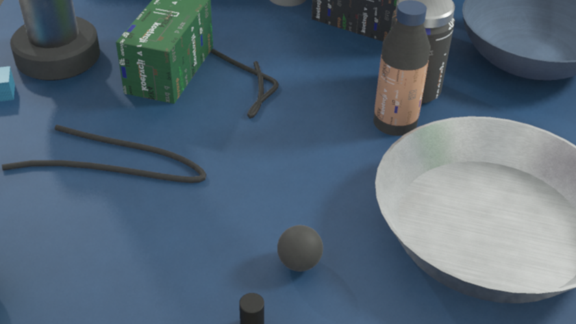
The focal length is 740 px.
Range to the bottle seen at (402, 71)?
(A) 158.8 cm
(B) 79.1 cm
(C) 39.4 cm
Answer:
B
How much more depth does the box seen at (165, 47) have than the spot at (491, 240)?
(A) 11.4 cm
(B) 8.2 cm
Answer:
A
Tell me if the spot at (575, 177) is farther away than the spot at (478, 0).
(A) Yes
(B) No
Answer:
B
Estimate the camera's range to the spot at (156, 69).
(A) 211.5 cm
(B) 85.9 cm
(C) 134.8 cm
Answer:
B
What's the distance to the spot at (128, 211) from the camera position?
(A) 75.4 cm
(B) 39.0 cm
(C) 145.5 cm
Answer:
A
